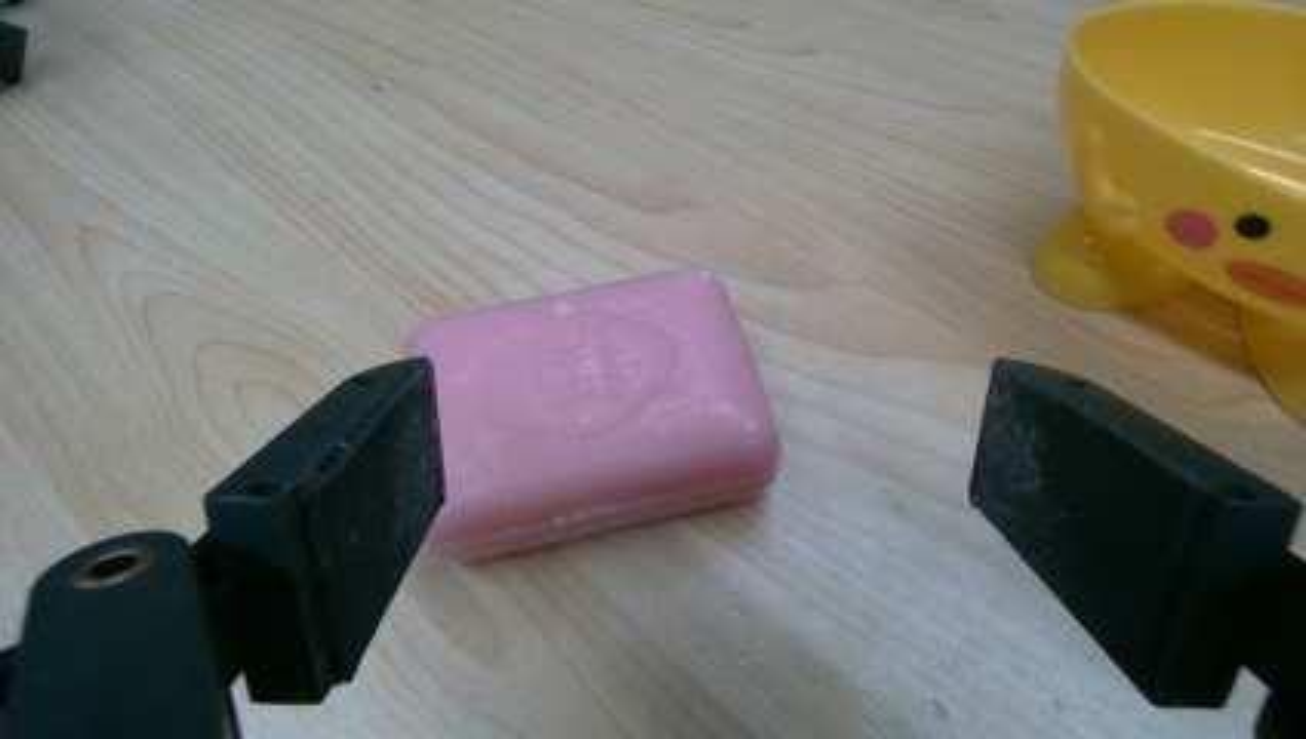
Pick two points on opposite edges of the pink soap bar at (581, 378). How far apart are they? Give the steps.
Actual span ≈ 5.3 cm
Endpoints: (564, 293), (612, 525)
Span in pixels = √((612 − 564)² + (525 − 293)²) = 237 px
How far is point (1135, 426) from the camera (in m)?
0.075
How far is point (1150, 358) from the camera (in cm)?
17.0
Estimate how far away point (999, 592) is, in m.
0.140
